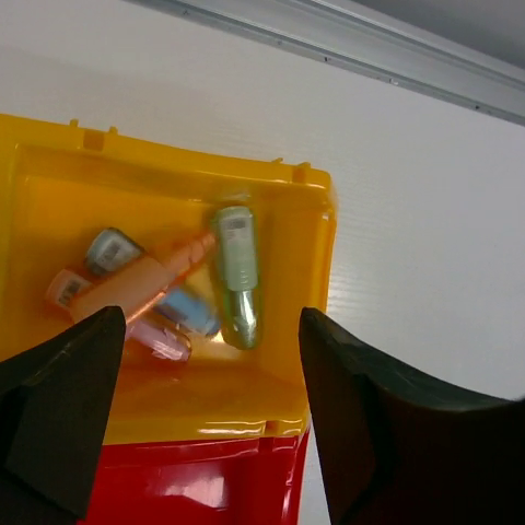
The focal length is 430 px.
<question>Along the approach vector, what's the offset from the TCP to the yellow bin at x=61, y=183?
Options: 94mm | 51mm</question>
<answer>94mm</answer>
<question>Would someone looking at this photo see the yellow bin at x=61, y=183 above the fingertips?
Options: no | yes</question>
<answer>yes</answer>
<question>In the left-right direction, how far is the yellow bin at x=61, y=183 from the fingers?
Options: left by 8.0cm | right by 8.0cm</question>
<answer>left by 8.0cm</answer>
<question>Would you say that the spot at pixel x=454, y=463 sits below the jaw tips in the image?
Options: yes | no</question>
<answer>yes</answer>
